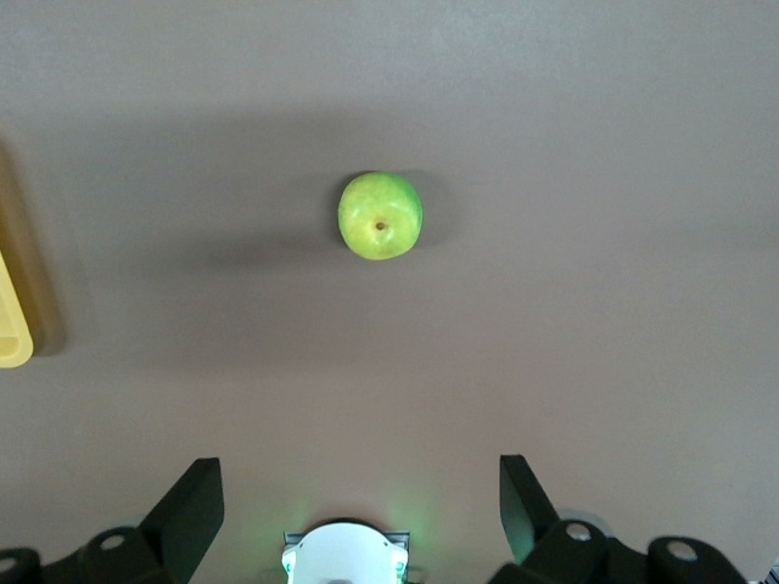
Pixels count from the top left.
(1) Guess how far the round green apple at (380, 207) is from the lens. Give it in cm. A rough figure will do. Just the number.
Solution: 42
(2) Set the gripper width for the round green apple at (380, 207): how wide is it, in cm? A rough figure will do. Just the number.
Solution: 8
